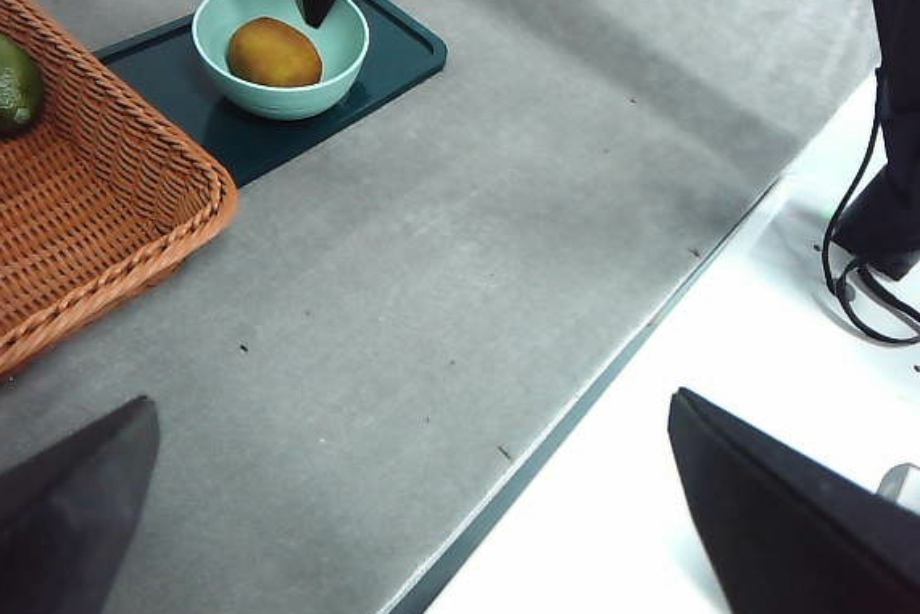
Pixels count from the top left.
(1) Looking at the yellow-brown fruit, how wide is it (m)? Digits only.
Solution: 0.063
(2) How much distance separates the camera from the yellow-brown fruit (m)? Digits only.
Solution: 0.510
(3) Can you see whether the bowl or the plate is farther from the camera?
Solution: plate
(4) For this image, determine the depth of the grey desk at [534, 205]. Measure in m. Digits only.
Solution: 0.525
